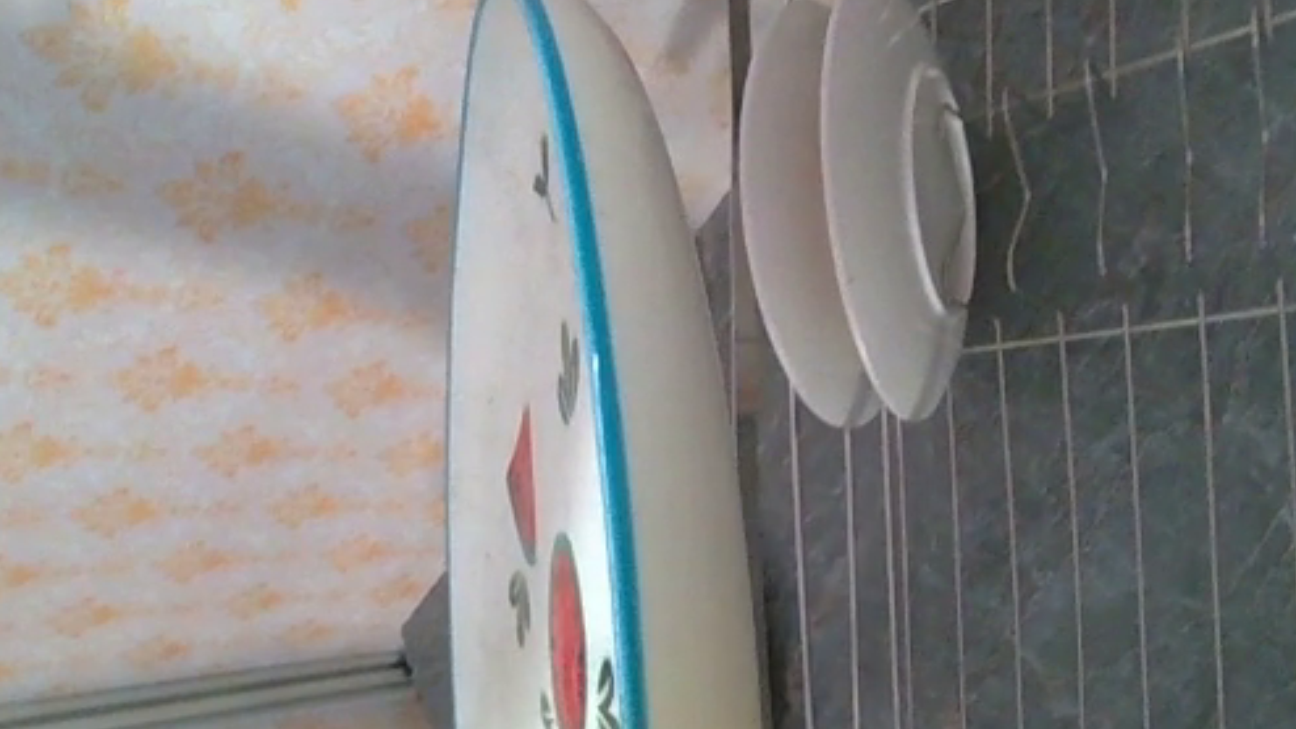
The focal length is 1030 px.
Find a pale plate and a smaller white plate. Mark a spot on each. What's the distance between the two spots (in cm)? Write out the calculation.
Pale plate: pixel (785, 221), depth ≈ 38.4 cm
Smaller white plate: pixel (895, 148), depth ≈ 37.0 cm
Offset across the image ≈ 4.5 cm
Depth offset = 38.4 - 37.0 = 1.4 cm
Straight-line distance = sqrt(offset across the image^2 + depth offset^2) = sqrt(4.5^2 + 1.4^2) = 4.7 cm
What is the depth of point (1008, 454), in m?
0.495
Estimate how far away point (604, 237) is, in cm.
8.2
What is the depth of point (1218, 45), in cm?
41.8
